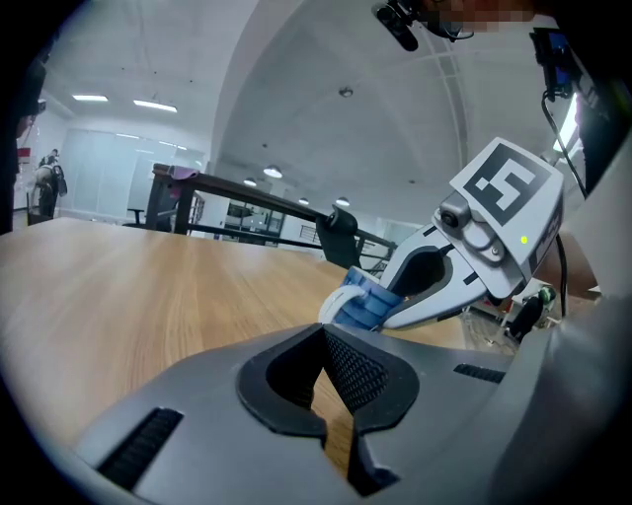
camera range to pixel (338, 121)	2.60m
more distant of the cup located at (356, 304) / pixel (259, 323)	pixel (259, 323)
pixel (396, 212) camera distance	5.33m
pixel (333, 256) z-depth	0.87m
